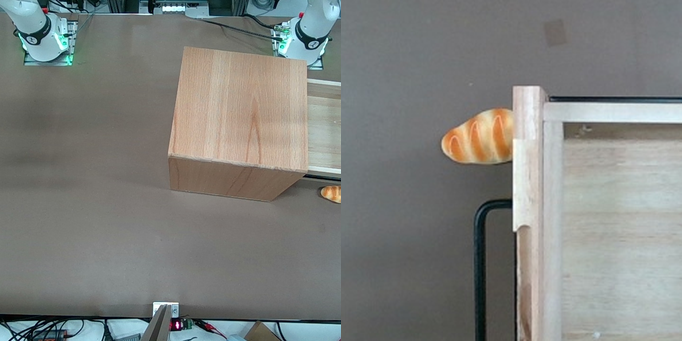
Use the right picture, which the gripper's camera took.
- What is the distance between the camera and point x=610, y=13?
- 61.4 cm
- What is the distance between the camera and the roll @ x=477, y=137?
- 60.7 cm
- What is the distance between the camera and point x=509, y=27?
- 62.9 cm
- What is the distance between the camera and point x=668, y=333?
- 42.7 cm
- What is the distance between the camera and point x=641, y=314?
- 42.8 cm
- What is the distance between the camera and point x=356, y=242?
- 67.1 cm
